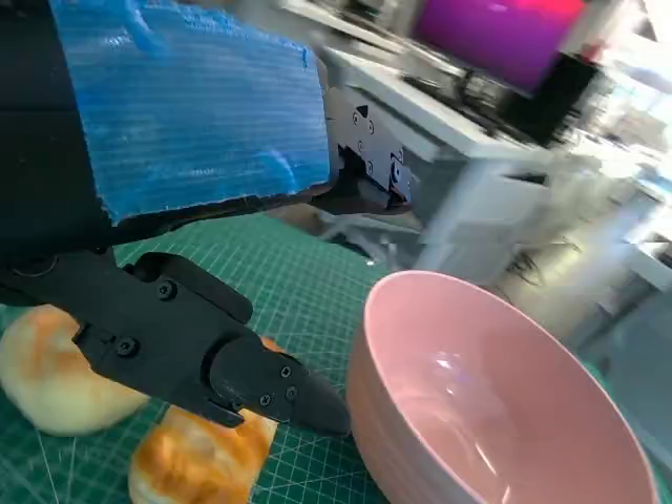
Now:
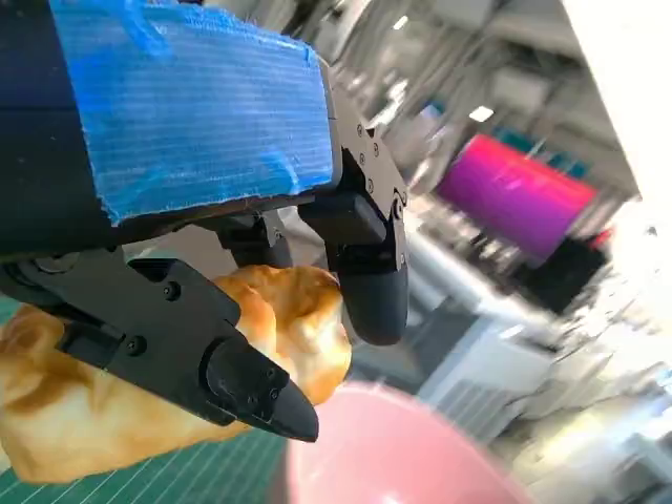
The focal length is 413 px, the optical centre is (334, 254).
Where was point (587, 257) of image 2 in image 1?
[578, 73]
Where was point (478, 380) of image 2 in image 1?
[475, 219]
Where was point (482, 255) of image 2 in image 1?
[466, 97]
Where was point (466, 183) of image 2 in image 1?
[443, 15]
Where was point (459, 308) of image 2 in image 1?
[451, 155]
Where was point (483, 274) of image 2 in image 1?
[469, 119]
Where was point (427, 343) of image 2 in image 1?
[425, 196]
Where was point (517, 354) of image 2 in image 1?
[510, 188]
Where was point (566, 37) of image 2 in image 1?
out of view
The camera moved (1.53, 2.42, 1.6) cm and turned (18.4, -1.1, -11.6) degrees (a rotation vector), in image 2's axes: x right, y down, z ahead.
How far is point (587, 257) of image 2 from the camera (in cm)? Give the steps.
Match in image 1: (578, 73)
Lens distortion: small
With the camera's turn undone = (578, 73) rotated by (-18.4, 1.1, 11.6) degrees = (590, 263)
Disparity in y = 263 - 257 = 6 px, too small to triangulate
Estimated depth ~ 169.4 cm
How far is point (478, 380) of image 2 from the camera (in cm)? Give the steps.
Match in image 1: (475, 219)
Lens distortion: small
With the camera's turn undone = (475, 219) rotated by (-18.4, 1.1, 11.6) degrees = (480, 385)
Disparity in y = 385 - 380 = 5 px, too small to triangulate
Estimated depth ~ 153.4 cm
